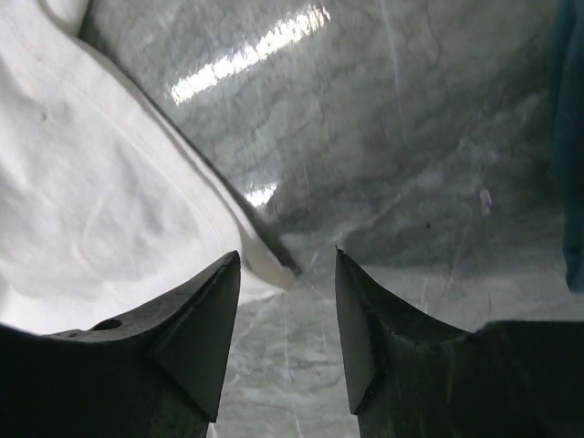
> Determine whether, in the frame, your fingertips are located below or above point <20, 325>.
Above
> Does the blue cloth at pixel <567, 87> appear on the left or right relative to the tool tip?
Right!
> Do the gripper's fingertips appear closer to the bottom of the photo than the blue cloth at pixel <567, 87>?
Yes
